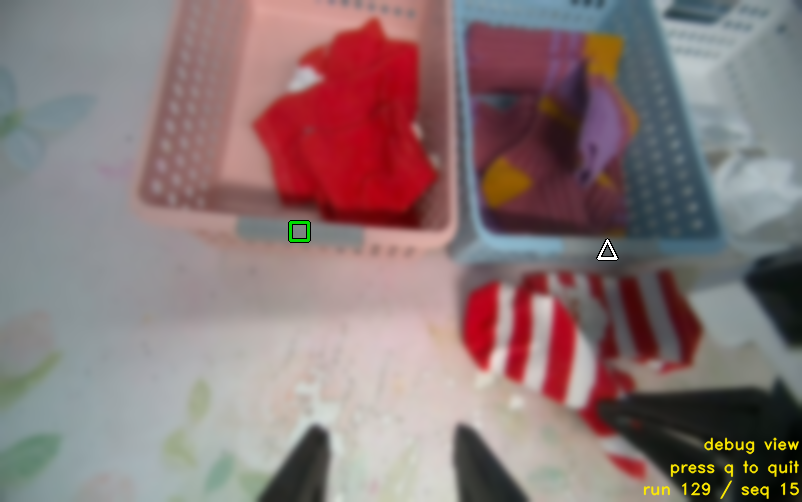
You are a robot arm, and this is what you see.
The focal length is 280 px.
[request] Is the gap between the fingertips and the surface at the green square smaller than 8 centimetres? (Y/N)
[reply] N.
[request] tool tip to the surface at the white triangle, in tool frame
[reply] 15.7 centimetres right, 0.6 centimetres up and 12.6 centimetres forward.
